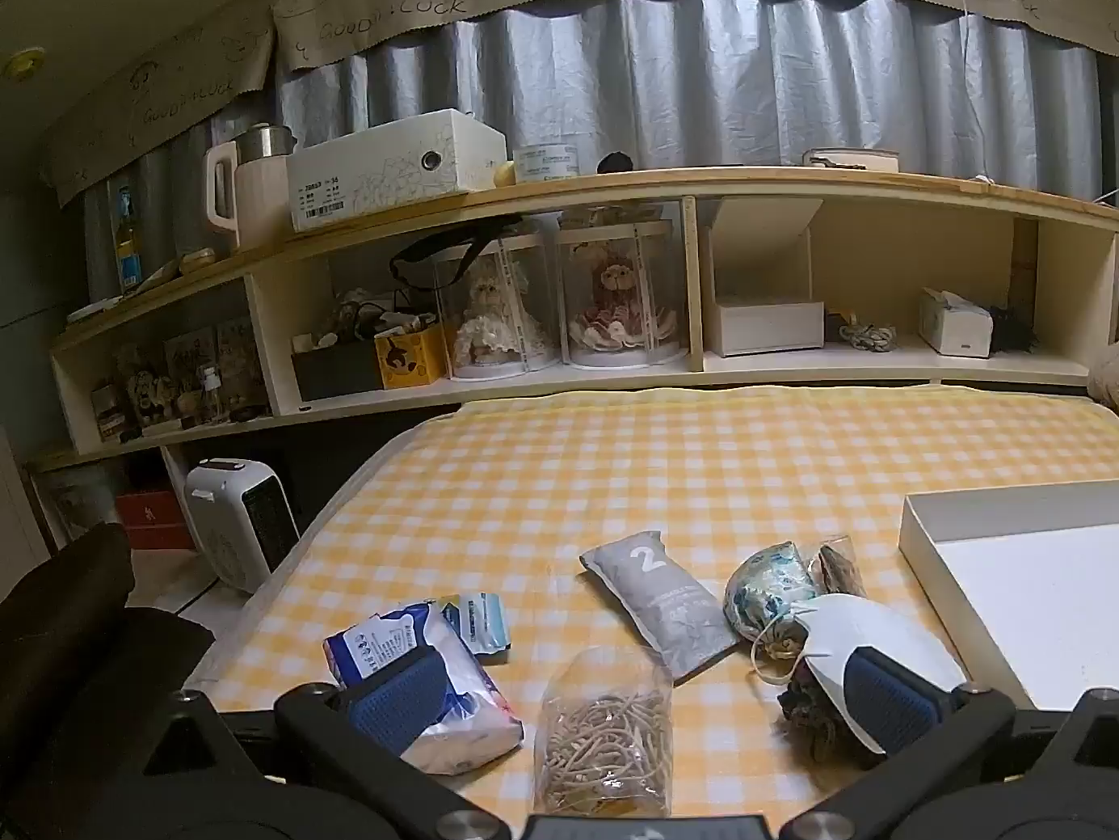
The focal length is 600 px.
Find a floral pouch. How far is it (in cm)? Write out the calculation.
Pixel: (768, 584)
Endpoints: (728, 618), (810, 574)
Span in the image = sqrt((810 - 728)^2 + (618 - 574)^2) = 93 px
True span ≈ 6.8 cm
Depth = focal length * true span / span in the image = 600 * 6.8 / 93 = 43.9 cm
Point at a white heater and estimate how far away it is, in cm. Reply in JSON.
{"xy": [235, 520], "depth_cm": 76.8}
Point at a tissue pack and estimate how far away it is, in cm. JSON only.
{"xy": [474, 727], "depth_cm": 32.1}
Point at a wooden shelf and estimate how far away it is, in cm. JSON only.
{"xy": [694, 284], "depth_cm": 78.9}
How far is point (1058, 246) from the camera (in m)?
0.855
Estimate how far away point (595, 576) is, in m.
0.506
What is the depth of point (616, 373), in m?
0.882
